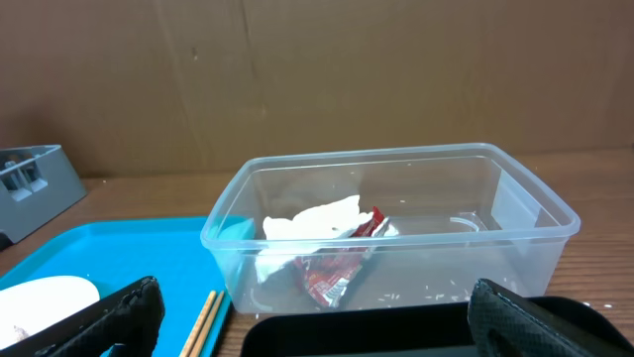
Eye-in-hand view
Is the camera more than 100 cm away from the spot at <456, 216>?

no

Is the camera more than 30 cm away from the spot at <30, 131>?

yes

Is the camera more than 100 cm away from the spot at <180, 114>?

no

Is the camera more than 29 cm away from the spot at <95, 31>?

yes

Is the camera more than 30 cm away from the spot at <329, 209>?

yes

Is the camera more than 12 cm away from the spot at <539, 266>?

yes

